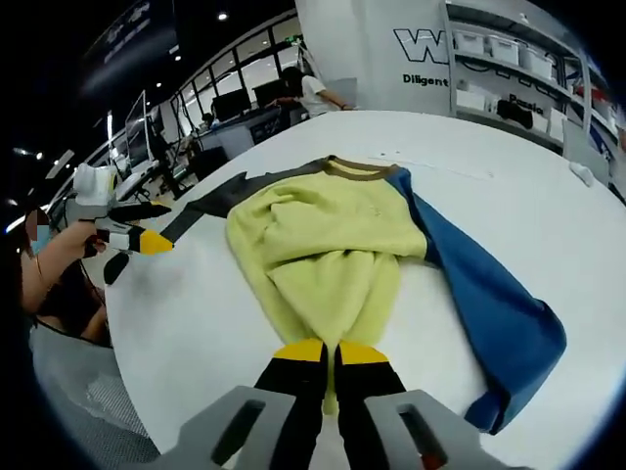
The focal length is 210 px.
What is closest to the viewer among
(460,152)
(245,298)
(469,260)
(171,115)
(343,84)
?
(469,260)

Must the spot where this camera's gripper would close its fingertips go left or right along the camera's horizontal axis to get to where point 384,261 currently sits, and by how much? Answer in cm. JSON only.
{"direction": "right", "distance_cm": 4.3}

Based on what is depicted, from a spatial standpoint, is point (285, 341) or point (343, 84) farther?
point (343, 84)

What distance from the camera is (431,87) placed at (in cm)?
155.5

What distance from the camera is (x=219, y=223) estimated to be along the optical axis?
0.32 meters

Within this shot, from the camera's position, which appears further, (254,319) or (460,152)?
(460,152)

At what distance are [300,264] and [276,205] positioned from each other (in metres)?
0.13

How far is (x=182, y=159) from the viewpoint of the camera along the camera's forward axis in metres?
3.32

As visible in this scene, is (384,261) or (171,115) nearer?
(384,261)

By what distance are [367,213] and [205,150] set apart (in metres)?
2.66

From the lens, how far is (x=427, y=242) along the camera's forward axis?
0.590ft

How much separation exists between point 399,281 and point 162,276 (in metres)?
0.33

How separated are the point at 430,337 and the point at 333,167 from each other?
306mm

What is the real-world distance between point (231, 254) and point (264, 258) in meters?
0.07

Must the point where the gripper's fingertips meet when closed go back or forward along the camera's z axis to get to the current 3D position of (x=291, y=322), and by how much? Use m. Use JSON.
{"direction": "forward", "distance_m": 0.039}

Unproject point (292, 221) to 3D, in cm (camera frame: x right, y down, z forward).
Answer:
(-3.6, -2.7, 23.5)

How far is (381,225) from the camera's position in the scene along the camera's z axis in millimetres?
203

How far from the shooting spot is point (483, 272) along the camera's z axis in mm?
150

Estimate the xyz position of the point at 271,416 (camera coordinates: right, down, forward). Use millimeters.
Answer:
(-15, 50, 43)

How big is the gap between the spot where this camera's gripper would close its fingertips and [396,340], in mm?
51

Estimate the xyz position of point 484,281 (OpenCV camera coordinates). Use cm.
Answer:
(14.9, 3.4, 14.7)

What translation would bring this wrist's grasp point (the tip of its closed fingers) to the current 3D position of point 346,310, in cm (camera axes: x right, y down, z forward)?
(0.3, -1.3, 0.1)

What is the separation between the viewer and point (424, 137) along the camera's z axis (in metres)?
0.45

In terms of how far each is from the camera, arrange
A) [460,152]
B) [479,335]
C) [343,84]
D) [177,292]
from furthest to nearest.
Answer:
[343,84], [460,152], [177,292], [479,335]

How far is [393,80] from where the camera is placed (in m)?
1.71

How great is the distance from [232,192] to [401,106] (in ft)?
7.91

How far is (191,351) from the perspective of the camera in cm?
16.0
